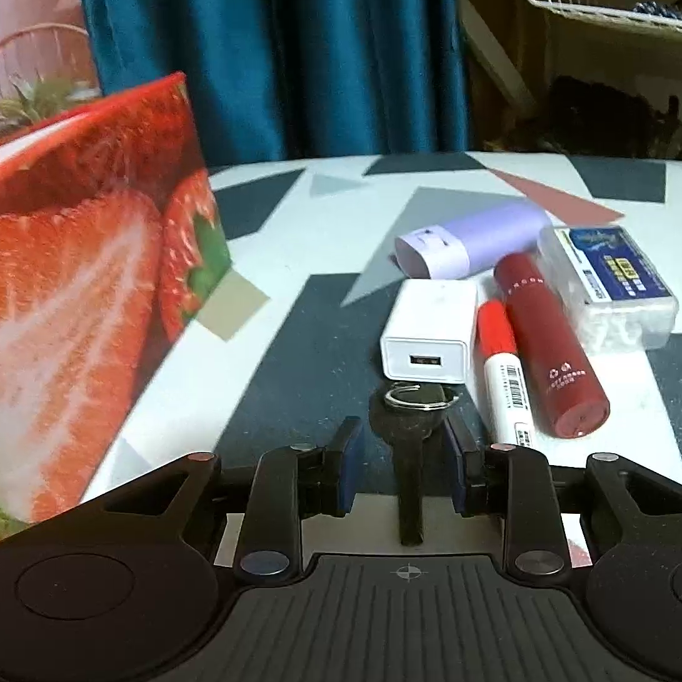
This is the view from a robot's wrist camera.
In photo terms, if a rope tied to the blue label near (611,287) is pulled rightwards, does the blue label near (611,287) move away from the centre or toward the centre?
a. away from the centre b. toward the centre
-> a. away from the centre
Using pixel coordinates with the origin at the top-left corner, does the lilac cylinder near (474,247) have a smaller x value than the blue label near (611,287)?
a. yes b. no
-> a. yes
If the image were mirrored left-to-right, which side would the white USB charger near (432,332) be on relative to the dark red tube near (551,355), right or left?
a. right b. left
-> a. right
